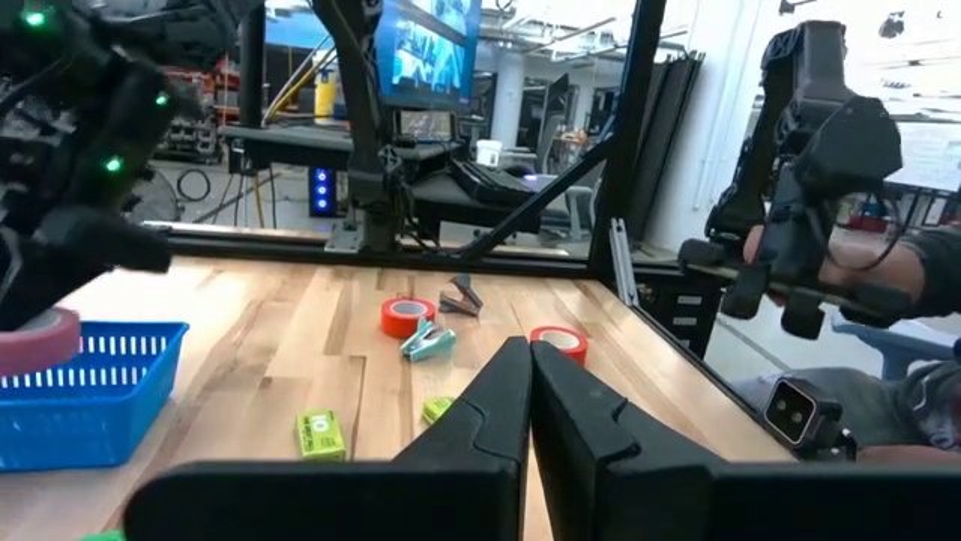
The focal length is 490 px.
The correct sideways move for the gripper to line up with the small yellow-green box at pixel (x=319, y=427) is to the left.
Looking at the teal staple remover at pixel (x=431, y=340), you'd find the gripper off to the right in this shot.
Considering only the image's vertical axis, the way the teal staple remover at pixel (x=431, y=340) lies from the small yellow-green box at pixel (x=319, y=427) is up.
